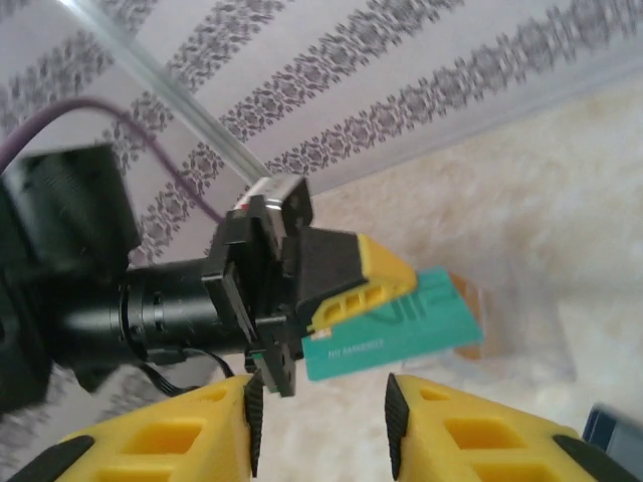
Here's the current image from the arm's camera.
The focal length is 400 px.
Q: To get my fingers lined up with the teal credit card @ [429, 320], which way and how far do I move sideways? Give it in mm. Positive means right.
A: 53
Q: Along the approach direction, how far is the teal credit card past the fingertips? Give it in mm.
A: 92
